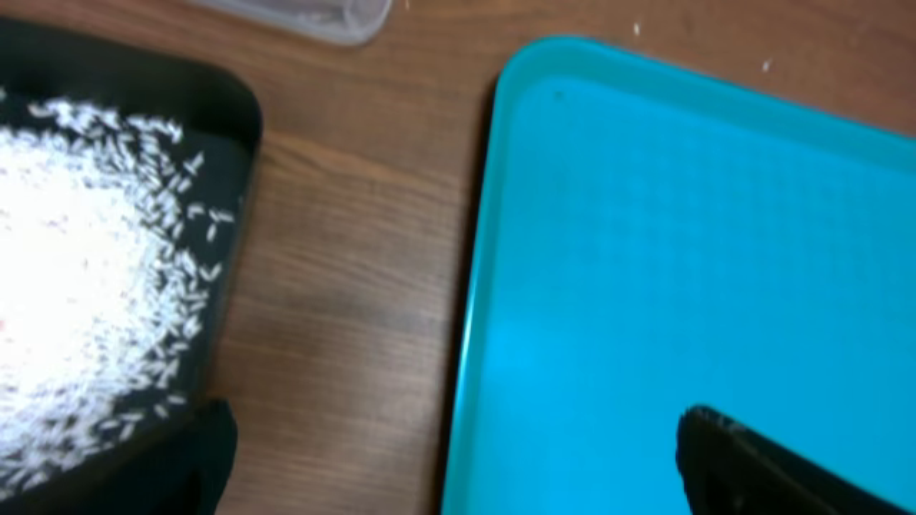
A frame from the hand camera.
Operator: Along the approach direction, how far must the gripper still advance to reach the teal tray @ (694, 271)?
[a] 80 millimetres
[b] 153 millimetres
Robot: b
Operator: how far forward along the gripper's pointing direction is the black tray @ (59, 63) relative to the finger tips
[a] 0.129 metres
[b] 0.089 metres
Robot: a
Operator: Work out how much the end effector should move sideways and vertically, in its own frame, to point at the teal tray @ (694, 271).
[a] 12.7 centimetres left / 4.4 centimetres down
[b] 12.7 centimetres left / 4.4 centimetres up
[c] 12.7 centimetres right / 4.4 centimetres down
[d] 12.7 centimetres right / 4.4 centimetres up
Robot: c
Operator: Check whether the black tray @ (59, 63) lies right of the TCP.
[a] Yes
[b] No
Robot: b
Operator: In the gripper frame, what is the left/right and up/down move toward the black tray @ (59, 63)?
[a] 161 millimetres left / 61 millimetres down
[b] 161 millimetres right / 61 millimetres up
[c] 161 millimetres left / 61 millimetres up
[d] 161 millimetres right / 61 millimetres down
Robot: c
